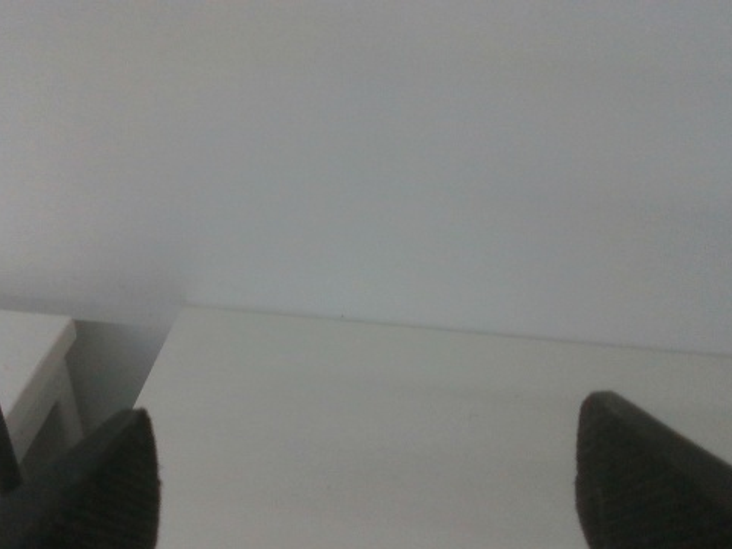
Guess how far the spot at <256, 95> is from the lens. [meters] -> Approx. 0.583 m
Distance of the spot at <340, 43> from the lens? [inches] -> Approx. 21.8 in
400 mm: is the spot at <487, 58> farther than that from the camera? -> Yes
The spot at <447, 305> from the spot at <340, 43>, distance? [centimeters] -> Approx. 27.3 cm
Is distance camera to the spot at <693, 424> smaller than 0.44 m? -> No
